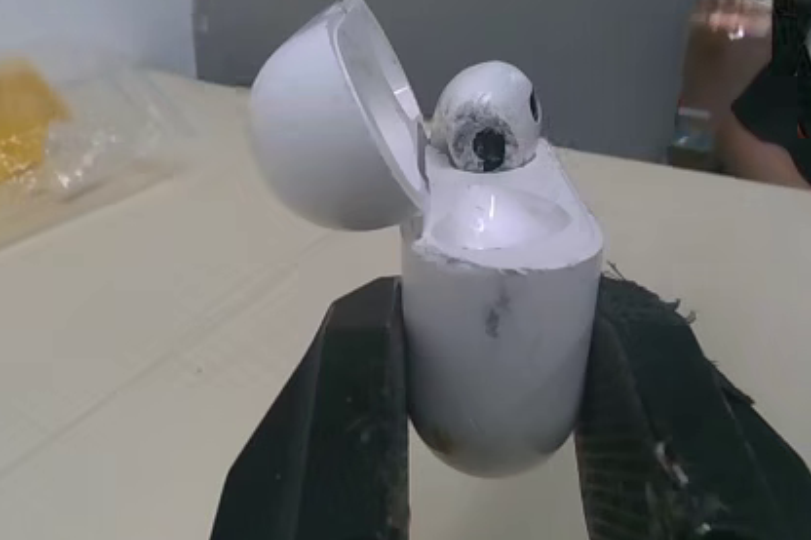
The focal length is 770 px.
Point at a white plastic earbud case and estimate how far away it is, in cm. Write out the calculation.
Pixel: (503, 246)
Opposite edges: (325, 12), (573, 423)
Size in the image = sqrt((573 - 325)^2 + (423 - 12)^2) = 480 px
Real size: about 4.9 cm
Distance from the camera = focal length * real size / size in the image = 770 * 4.9 / 480 = 7.9 cm
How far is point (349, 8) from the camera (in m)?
0.078
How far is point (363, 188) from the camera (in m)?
0.075
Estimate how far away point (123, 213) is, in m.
0.494
